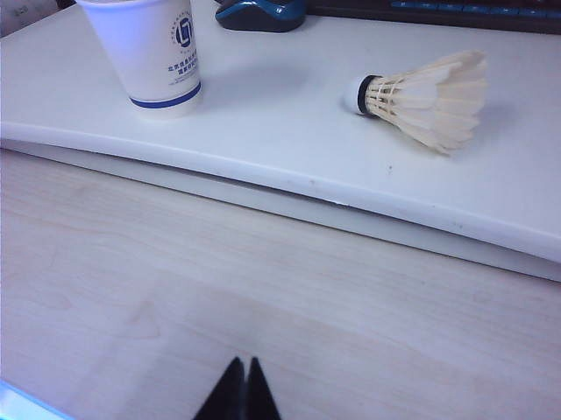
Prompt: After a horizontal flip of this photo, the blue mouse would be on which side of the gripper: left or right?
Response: Right.

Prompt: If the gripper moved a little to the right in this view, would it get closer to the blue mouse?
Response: No.

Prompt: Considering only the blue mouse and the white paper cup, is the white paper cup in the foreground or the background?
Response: The foreground.

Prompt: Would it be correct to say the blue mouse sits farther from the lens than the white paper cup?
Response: Yes.

